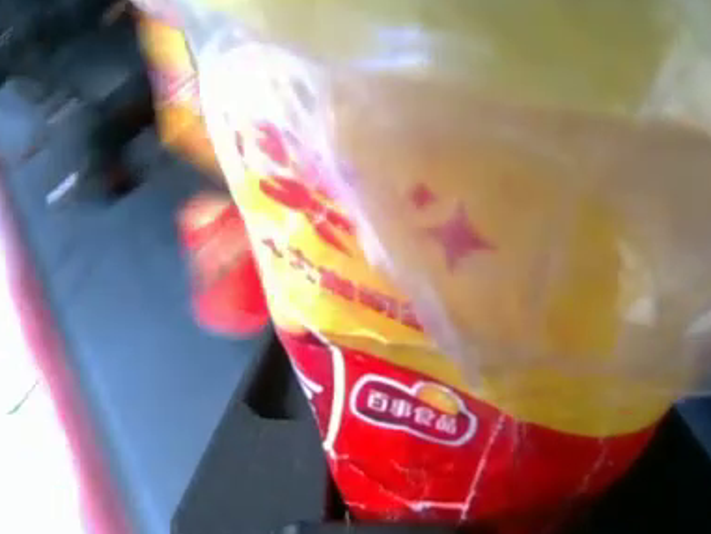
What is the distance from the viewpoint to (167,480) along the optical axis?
0.372 meters

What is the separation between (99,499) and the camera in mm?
379

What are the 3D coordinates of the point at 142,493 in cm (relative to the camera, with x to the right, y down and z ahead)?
(-12.7, 13.6, 37.0)

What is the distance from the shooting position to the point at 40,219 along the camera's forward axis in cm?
48.2

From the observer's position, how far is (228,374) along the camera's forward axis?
1.366ft

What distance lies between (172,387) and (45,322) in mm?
110

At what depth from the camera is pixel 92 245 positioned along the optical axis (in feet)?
1.546

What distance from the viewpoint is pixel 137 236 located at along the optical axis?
479mm

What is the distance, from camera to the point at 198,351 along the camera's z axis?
1.395 feet

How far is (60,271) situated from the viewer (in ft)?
1.496

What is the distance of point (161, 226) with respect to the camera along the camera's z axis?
483mm

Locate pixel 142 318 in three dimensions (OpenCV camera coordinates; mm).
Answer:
(-151, 36, 438)

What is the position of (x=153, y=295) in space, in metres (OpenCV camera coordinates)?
(-0.146, 0.021, 0.449)
